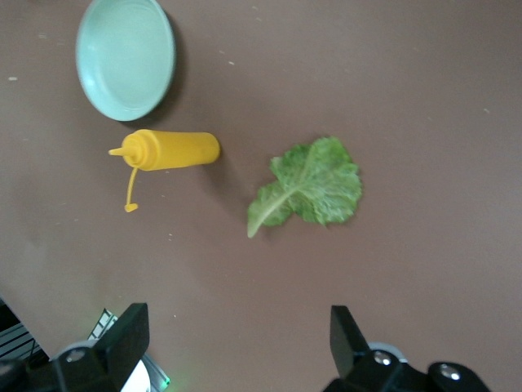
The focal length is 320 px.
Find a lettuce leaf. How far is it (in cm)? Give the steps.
Pixel: (308, 190)
Edges: (257, 192), (360, 175)
Apparent span = √((360 − 257)² + (192 − 175)²) = 104 px
True span ≈ 13.8 cm
Distance = focal length × true span ÷ apparent span = 320 × 13.8 ÷ 104 = 42.5 cm
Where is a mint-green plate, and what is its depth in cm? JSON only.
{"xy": [125, 59], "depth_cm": 51.5}
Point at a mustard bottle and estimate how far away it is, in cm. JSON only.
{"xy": [168, 151], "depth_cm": 37.8}
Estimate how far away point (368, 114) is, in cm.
38.6
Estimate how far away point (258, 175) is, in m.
0.456
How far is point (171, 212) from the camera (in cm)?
53.2
